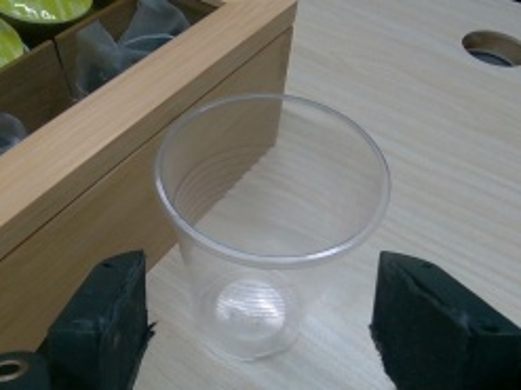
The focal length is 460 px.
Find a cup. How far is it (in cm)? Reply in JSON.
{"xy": [273, 173], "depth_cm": 18.3}
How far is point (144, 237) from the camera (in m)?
0.206
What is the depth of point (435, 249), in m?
0.237
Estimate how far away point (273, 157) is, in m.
0.176
